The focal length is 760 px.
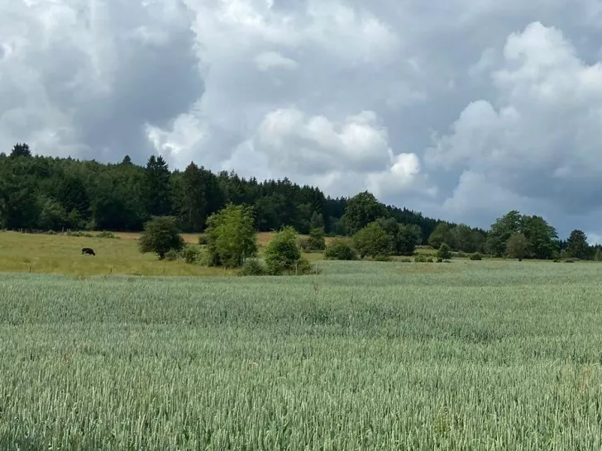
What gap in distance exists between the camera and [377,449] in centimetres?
782

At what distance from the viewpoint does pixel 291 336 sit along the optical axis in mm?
21014

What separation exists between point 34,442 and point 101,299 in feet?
78.1

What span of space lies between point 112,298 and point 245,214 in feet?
128

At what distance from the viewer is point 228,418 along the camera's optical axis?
9.29 m

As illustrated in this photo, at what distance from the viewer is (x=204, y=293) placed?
33.3 meters

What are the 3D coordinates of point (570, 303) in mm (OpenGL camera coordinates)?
(11451, -3354, -31151)

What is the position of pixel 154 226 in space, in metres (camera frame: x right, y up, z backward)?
(-14.21, -0.06, -77.65)

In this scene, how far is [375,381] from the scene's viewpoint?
12.6 m

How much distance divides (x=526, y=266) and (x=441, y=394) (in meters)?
67.1

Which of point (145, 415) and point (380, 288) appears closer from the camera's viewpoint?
point (145, 415)

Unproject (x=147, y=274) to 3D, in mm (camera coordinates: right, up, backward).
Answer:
(-11082, -3579, -58278)

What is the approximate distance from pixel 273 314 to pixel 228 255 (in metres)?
41.3

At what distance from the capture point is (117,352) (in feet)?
55.5

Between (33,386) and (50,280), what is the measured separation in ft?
114

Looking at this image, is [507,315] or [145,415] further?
[507,315]

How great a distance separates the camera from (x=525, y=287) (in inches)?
1658

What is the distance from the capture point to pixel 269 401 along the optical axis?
412 inches

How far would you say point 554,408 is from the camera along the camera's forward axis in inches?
412

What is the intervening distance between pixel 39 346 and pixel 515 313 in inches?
645

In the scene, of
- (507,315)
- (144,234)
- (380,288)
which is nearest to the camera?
(507,315)

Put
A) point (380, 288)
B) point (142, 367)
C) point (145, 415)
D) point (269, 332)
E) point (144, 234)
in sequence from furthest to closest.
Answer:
point (144, 234), point (380, 288), point (269, 332), point (142, 367), point (145, 415)
